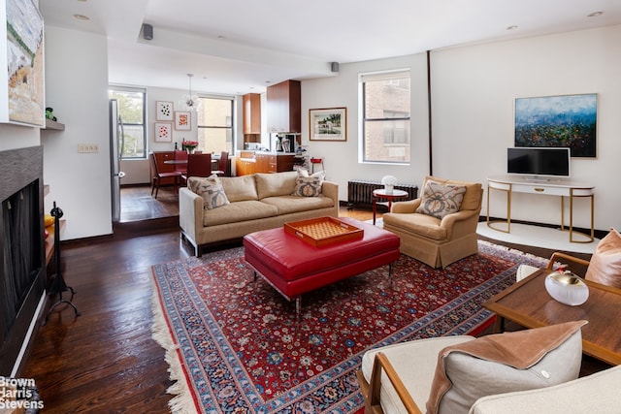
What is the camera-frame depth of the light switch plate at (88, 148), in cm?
420.7
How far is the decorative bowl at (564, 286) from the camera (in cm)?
177.8
